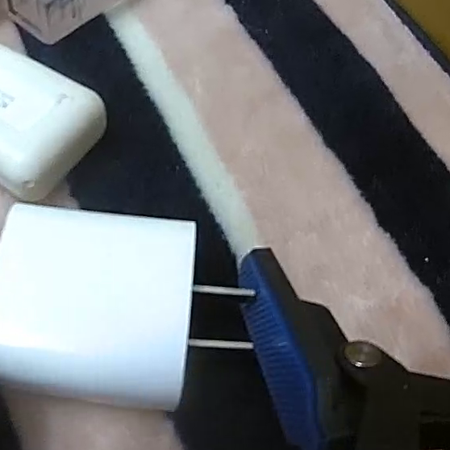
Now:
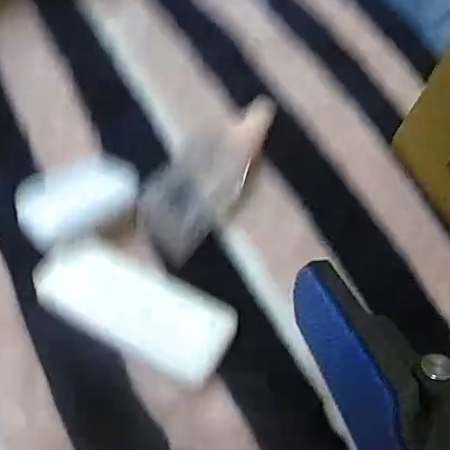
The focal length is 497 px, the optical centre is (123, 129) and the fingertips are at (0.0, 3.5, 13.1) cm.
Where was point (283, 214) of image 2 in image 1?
[197, 8]
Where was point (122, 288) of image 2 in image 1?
out of view
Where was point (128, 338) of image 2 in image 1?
out of view
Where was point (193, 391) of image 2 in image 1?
[23, 193]
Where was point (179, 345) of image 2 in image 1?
[8, 123]
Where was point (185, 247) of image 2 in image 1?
[53, 22]
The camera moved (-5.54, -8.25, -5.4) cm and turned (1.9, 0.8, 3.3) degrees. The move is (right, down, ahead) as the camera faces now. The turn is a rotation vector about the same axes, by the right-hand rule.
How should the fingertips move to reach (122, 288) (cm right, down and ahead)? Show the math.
In image 1: out of view, so can't triangulate
Estimated depth ≈ 20.3 cm
Right of the camera ≈ -0.1 cm
Down from the camera ≈ 6.7 cm
From the fingertips = (right, down, depth) - fingertips = (-0.1, 6.7, 20.3) - (0.0, 3.5, 13.1) = (-0.1, 3.2, 7.2) cm
Between the fingers? no
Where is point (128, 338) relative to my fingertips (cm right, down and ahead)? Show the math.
In image 1: out of view, so can't triangulate
Estimated depth ≈ 18.9 cm
Right of the camera ≈ 0.2 cm
Down from the camera ≈ 8.5 cm
From the fingertips = (right, down, depth) - fingertips = (0.2, 8.5, 18.9) - (0.0, 3.5, 13.1) = (0.2, 5.0, 5.8) cm
Between the fingers? no
